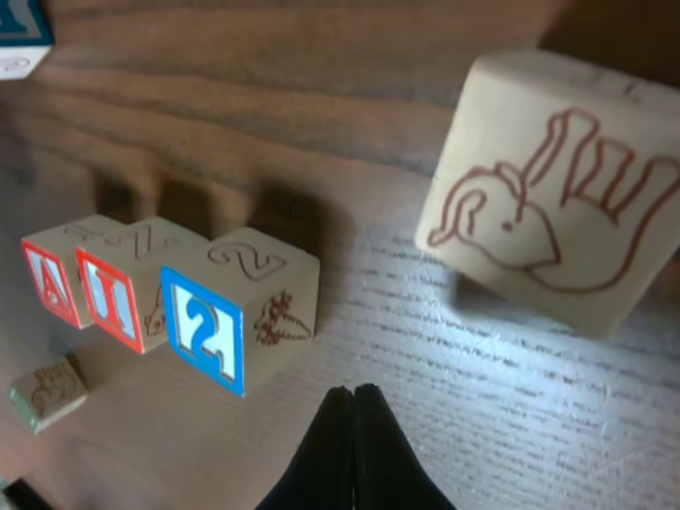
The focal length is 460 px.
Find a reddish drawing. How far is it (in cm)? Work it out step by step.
Position in the image: (554, 217)
Edge pixels: (490, 169), (638, 248)
Size in the image = √((638 - 490)² + (248 - 169)²) = 168 px
Physical size ≈ 2.0 cm
Distance = focal length × physical size / size in the image = 460 × 2.0 / 168 = 5.5 cm
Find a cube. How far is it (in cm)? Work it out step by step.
Position in the image: (50, 245)
Edge pixels: (48, 309), (76, 221)
Size in the image = √((76 - 48)² + (309 - 221)²) = 92 px
Physical size ≈ 3.5 cm
Distance = focal length × physical size / size in the image = 460 × 3.5 / 92 = 17.5 cm
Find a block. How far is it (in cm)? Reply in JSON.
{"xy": [588, 160], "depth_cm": 5.3}
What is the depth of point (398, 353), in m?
0.12
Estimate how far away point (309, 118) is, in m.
0.11
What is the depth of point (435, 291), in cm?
10.9
